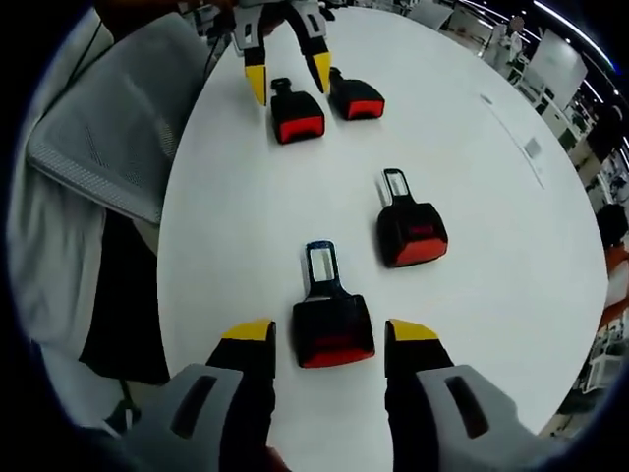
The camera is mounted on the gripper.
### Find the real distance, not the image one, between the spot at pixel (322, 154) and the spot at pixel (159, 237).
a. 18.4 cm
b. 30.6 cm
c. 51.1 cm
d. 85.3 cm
a. 18.4 cm

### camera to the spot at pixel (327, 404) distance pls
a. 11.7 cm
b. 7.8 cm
a. 11.7 cm

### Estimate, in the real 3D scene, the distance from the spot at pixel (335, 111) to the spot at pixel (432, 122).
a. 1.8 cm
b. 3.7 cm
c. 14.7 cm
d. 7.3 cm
c. 14.7 cm

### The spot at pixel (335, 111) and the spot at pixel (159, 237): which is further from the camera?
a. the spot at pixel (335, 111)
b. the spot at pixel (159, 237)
a. the spot at pixel (335, 111)

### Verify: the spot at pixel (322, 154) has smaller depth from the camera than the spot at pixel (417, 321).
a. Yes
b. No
b. No

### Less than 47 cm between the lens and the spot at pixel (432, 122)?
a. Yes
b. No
a. Yes

